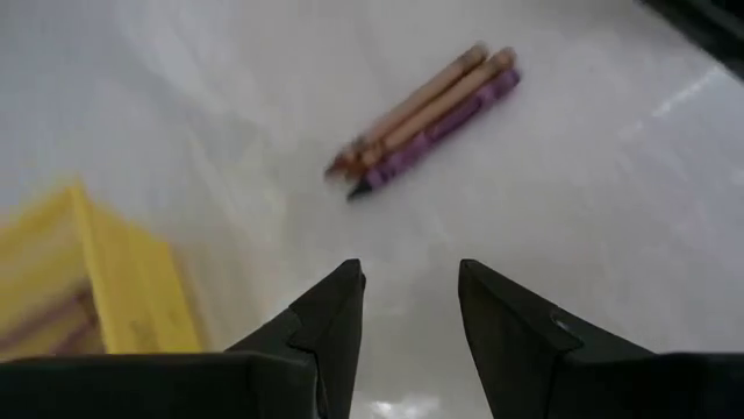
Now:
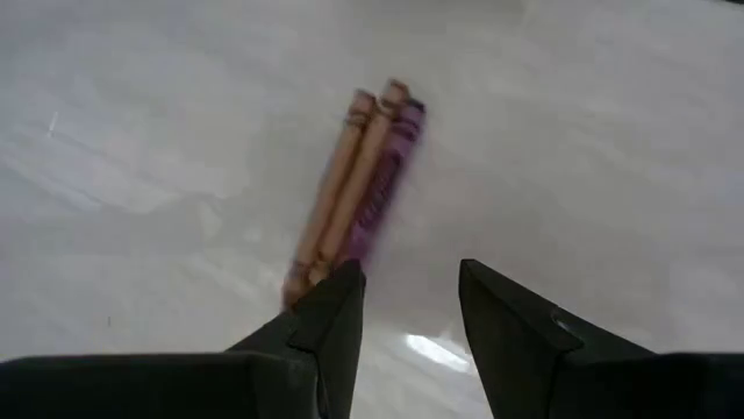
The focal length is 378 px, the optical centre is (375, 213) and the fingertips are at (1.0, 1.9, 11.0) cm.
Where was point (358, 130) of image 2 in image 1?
[460, 72]
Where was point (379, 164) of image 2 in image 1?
[465, 100]
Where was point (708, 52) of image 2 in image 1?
out of view
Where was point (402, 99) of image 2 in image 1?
[507, 64]
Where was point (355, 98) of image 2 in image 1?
[473, 47]
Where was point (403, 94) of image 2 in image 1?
[509, 62]
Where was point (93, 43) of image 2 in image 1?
out of view
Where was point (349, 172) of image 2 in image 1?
[438, 96]
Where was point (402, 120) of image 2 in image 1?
[498, 79]
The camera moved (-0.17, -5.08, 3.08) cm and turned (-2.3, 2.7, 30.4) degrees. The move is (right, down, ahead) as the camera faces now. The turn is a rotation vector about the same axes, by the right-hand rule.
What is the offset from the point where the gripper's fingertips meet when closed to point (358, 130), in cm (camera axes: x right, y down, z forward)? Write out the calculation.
In image 1: (460, 72)
Lens distortion: small
Without the rotation = (460, 72) rotated by (2.3, -2.7, -30.4) degrees = (356, 36)
Shift in y = 36 − 130 = -94 px
Pixels from centre = 36 − 213 = -177 px
Depth = (focal length × move down − pixels from centre × move ahead) / shift = (378 × (-5.08) − (-177) × 3.08) / (-94) = (-1920.24 − (-545.16)) / (-94) = -1375.08 / (-94) = 14.6 cm
Right of the camera = (x − centre x) × depth / focal length = (358 − 375) × 14.6 / 378 = -0.7 cm
Down from the camera = (y − centre y) × depth / focal length = (130 − 213) × 14.6 / 378 = -3.2 cm
Offset = (right, down, depth) − fingertips = (-0.7, -3.2, 14.6) − (1.0, 1.9, 11.0) = (-1.7, -5.1, 3.6) cm
Between the fingers? no
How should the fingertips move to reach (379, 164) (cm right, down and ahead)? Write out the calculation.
In image 1: (465, 100)
Lens distortion: small
Without the rotation = (465, 100) rotated by (2.3, -2.7, -30.4) degrees = (375, 59)
Shift in y = 59 − 164 = -105 px
Pixels from centre = 59 − 213 = -154 px
Depth = (focal length × move down − pixels from centre × move ahead) / shift = (378 × (-5.08) − (-154) × 3.08) / (-105) = (-1920.24 − (-474.32)) / (-105) = -1445.92 / (-105) = 13.8 cm
Right of the camera = (x − centre x) × depth / focal length = (379 − 375) × 13.8 / 378 = 0.1 cm
Down from the camera = (y − centre y) × depth / focal length = (164 − 213) × 13.8 / 378 = -1.8 cm
Offset = (right, down, depth) − fingertips = (0.1, -1.8, 13.8) − (1.0, 1.9, 11.0) = (-0.9, -3.7, 2.8) cm
Between the fingers? no
